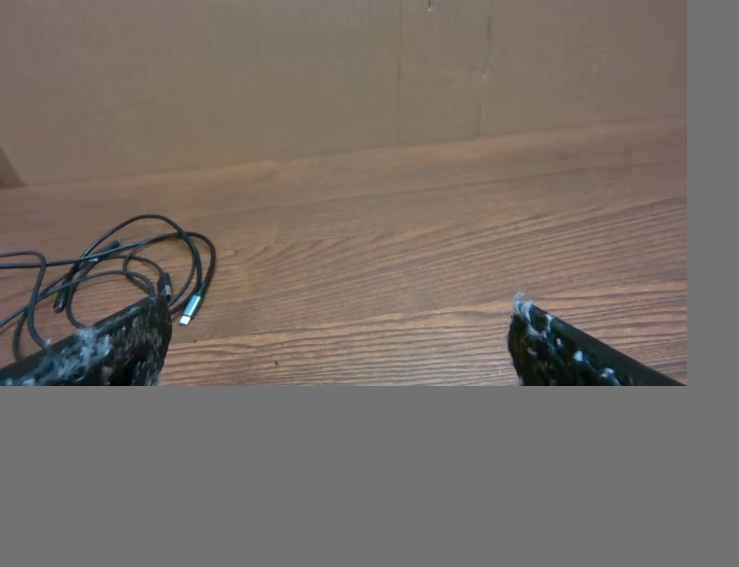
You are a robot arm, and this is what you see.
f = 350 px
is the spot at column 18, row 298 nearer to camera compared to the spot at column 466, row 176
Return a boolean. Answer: True
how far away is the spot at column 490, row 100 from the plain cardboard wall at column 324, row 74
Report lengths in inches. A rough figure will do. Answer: ~11 in
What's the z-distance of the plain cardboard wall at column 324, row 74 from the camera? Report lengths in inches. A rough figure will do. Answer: ~22 in
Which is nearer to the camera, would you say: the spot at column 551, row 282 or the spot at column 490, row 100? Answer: The spot at column 551, row 282
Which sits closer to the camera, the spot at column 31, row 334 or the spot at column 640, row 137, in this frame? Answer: The spot at column 31, row 334
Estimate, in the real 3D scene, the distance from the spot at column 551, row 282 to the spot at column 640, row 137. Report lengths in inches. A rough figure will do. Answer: ~17 in
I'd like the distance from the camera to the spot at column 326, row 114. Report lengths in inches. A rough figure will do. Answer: ~23 in
